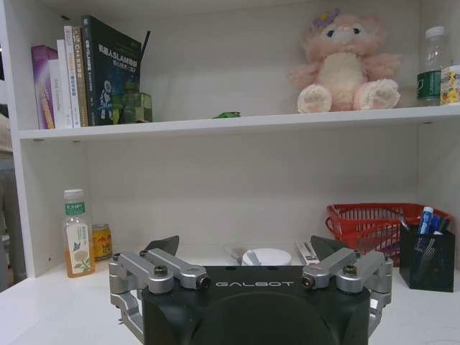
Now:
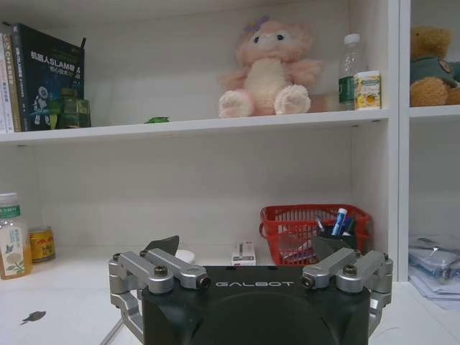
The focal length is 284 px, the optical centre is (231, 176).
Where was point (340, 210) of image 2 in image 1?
[425, 209]
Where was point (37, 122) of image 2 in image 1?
[102, 117]
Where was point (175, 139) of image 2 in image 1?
[234, 136]
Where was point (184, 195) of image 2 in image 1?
[242, 193]
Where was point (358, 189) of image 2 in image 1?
[429, 187]
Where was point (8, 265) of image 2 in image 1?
[75, 263]
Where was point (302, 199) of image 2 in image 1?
[366, 198]
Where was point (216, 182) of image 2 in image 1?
[276, 179]
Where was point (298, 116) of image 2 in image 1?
[390, 111]
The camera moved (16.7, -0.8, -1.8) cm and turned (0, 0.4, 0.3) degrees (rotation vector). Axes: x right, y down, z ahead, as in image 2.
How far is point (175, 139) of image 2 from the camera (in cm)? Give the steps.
In image 1: (234, 136)
Lens distortion: small
With the camera's turn undone = (234, 136) rotated by (0, -0.4, -0.3) degrees = (232, 136)
Disparity in x = 232 - 175 = 57 px
Pixels from centre = 232 - 231 = 1 px
Depth = (focal length × move right - pixels from centre × move ahead) / disparity = (284 × 16.7 - 1 × (-1.8)) / 57 = (4742.8 - (-1.8)) / 57 = 4744.6 / 57 = 83.2 cm
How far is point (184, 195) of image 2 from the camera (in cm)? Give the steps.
In image 1: (242, 193)
Lens distortion: small
With the camera's turn undone = (242, 193) rotated by (0, -0.4, -0.3) degrees = (240, 193)
Disparity in x = 240 - 184 = 56 px
Pixels from centre = 240 - 231 = 9 px
Depth = (focal length × move right - pixels from centre × move ahead) / disparity = (284 × 16.7 - 9 × (-1.8)) / 56 = (4742.8 - (-16.2)) / 56 = 4759 / 56 = 85.0 cm
